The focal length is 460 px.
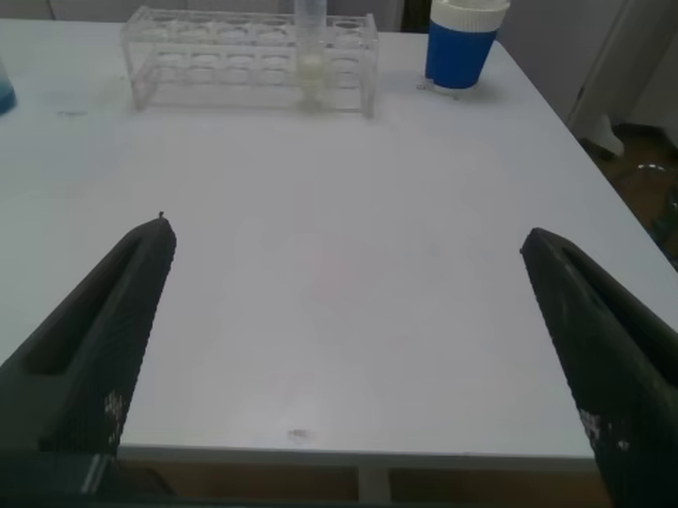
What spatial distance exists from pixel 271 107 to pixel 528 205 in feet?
0.857

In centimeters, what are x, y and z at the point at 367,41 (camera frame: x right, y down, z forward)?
(2.7, -20.4, 44.4)

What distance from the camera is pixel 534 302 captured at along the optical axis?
0.997 ft

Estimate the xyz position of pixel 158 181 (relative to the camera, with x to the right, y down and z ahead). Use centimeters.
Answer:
(-14.8, -6.0, 36.8)

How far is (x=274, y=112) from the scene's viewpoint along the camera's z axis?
459mm

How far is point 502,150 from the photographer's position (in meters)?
0.436

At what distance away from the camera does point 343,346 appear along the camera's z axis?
0.875 ft

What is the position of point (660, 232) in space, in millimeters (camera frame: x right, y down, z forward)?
(736, -50, 1093)

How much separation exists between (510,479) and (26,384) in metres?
0.241

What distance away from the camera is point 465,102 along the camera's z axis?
1.653 feet

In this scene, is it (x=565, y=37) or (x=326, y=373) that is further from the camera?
(x=565, y=37)

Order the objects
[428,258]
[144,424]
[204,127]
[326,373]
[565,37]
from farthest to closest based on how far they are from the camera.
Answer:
1. [565,37]
2. [204,127]
3. [428,258]
4. [326,373]
5. [144,424]

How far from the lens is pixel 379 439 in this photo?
22.8 centimetres

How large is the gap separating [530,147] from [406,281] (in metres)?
0.225

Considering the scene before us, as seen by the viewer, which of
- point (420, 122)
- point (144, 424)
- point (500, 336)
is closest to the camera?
point (144, 424)

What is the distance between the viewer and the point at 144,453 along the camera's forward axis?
0.219m

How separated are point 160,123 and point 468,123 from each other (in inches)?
11.99

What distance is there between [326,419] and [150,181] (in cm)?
24.7

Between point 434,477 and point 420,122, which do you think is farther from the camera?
point 420,122

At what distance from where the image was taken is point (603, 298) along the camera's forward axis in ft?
0.316

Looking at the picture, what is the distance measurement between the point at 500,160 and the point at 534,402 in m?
0.243

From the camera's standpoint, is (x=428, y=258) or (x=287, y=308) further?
(x=428, y=258)

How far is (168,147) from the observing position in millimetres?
405
